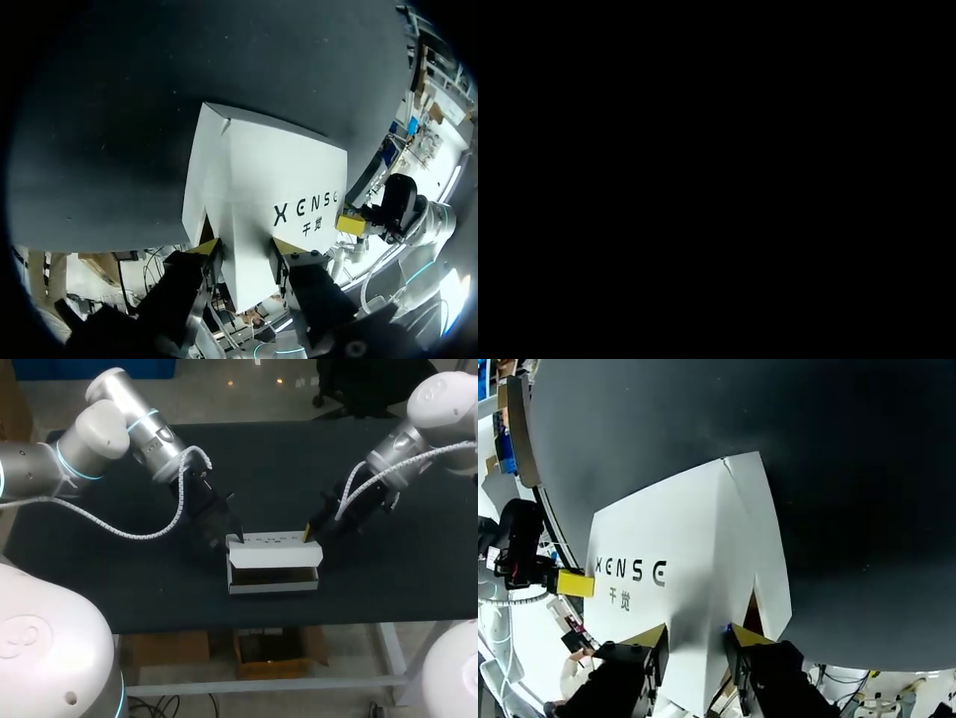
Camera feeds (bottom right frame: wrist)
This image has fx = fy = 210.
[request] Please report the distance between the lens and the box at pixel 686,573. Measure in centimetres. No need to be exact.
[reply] 11 cm
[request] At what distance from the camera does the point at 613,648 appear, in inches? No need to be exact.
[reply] 3 in
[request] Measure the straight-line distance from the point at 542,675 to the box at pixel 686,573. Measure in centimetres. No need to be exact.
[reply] 389 cm
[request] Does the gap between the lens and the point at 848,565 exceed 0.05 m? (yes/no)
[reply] Yes
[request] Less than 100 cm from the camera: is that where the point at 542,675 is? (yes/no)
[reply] No
